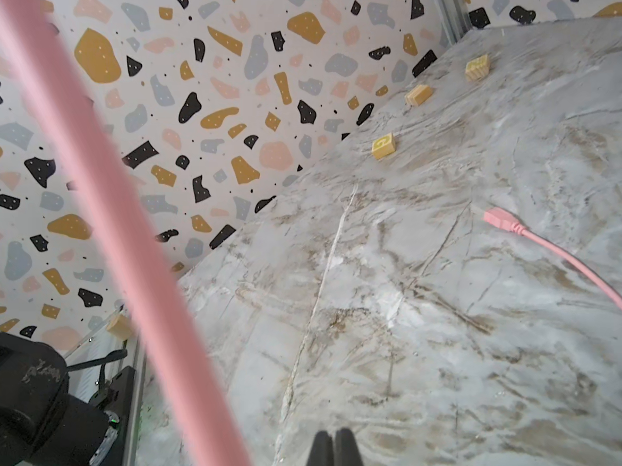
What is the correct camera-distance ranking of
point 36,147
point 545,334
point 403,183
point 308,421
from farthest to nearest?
point 36,147, point 403,183, point 308,421, point 545,334

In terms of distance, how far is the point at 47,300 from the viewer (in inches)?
25.66

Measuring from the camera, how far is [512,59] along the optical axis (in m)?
0.474

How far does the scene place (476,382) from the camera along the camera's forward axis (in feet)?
0.731

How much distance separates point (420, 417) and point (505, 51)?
491 millimetres

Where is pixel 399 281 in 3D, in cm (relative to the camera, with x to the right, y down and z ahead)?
(8.2, 4.2, 32.1)

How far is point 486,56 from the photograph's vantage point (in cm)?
49.1

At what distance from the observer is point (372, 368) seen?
276mm

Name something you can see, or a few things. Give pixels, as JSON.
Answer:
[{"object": "pink cord", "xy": [140, 237]}]

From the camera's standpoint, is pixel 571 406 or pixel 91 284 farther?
pixel 91 284

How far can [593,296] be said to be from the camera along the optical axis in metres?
0.216

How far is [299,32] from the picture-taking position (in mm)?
617

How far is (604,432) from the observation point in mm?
170

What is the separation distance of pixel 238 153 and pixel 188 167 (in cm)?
8.9

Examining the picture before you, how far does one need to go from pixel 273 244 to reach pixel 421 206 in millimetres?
221

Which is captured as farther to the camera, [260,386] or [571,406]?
[260,386]

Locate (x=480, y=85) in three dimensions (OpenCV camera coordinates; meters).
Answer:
(0.231, -0.186, 0.476)

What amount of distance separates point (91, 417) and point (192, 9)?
1.755 ft
